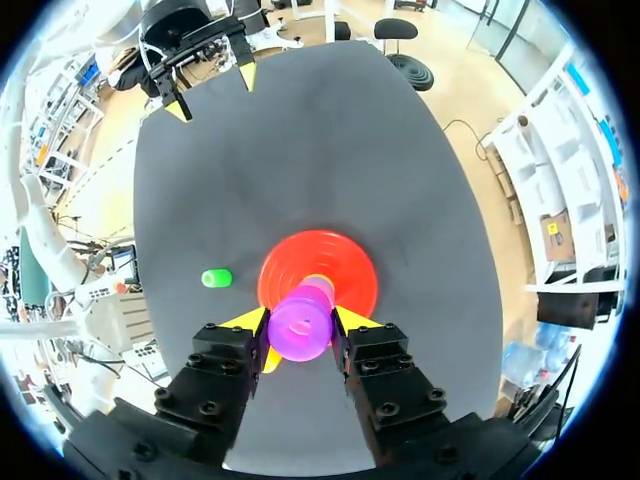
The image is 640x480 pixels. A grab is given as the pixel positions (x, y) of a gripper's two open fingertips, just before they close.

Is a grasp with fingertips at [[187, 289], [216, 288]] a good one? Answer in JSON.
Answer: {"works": false, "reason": "finger_hits_object"}

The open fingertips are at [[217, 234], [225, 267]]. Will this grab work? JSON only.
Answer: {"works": false, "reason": "finger_hits_object"}

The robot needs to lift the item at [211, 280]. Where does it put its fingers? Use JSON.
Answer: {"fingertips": [[218, 262], [221, 293]]}

